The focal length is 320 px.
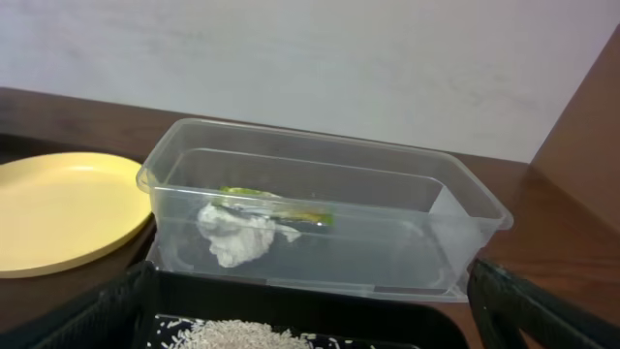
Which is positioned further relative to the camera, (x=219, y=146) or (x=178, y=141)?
(x=219, y=146)

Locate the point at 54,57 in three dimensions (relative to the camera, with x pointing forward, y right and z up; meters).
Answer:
(0.539, -0.437, 0.200)

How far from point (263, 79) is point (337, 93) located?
138mm

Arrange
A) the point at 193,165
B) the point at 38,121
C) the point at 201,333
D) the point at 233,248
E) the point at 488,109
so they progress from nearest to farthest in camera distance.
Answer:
the point at 201,333 < the point at 233,248 < the point at 193,165 < the point at 38,121 < the point at 488,109

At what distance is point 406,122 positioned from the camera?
0.62 m

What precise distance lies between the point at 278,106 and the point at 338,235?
381 mm

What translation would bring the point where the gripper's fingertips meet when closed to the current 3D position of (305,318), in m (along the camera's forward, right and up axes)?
(0.159, -0.001, -0.083)

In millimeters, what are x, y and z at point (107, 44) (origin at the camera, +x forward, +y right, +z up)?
(531, -341, 220)

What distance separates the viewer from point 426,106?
0.60 meters

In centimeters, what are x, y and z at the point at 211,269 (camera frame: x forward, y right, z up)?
(28.5, -8.7, -8.8)

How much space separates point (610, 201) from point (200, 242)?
2.070ft

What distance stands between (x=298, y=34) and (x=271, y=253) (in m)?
0.40

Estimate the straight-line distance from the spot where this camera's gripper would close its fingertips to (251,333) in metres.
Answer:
0.18

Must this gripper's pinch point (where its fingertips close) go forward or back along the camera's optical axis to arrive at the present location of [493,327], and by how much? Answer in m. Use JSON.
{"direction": "back", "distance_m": 0.018}

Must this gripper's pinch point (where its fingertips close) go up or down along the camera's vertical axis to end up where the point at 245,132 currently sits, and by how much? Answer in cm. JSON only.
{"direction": "up", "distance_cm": 7.8}

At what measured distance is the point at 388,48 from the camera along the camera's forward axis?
21.63 inches

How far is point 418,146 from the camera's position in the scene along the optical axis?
64.7 centimetres

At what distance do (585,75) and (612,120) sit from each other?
0.11 m

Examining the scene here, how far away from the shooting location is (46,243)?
0.29 meters

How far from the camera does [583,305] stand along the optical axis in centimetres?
33.8

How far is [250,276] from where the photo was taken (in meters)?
0.29

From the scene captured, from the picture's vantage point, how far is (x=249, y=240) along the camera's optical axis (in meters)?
0.27

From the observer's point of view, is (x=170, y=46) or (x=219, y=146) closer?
(x=219, y=146)

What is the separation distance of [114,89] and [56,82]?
0.329ft

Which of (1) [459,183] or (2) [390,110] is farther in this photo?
(2) [390,110]

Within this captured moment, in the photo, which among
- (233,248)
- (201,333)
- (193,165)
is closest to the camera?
(201,333)

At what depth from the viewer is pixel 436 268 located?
11.82 inches
